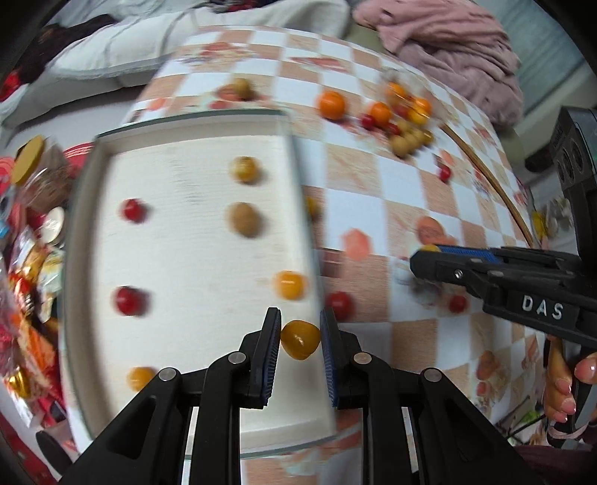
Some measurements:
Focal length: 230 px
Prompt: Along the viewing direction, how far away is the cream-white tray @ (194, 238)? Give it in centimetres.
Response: 17.6

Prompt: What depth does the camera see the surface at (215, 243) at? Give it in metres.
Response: 0.179

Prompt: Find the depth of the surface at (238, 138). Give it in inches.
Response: 8.4

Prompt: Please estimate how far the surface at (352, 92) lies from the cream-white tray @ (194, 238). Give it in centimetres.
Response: 30.7

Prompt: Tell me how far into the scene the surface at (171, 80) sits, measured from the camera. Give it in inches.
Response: 8.8

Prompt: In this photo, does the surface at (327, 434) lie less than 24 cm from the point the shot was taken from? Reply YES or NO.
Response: YES

